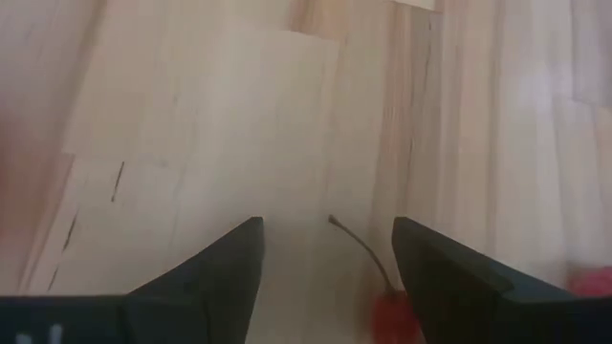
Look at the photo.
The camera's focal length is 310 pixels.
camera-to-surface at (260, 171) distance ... 11 centimeters
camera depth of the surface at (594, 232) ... 12 centimeters
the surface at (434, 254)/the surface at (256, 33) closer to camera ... the surface at (434, 254)
